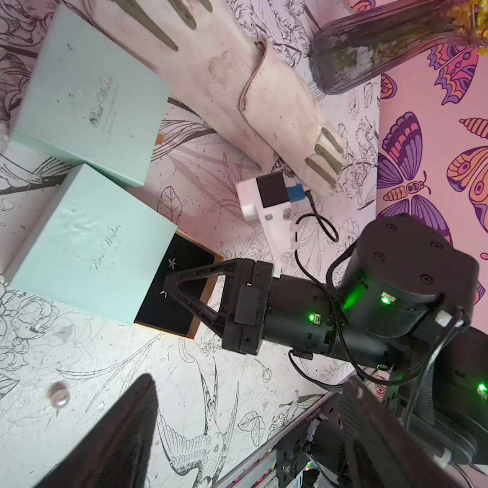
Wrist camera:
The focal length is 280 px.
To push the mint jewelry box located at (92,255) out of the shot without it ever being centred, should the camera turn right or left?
right
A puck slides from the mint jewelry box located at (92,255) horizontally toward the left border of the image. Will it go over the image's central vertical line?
no
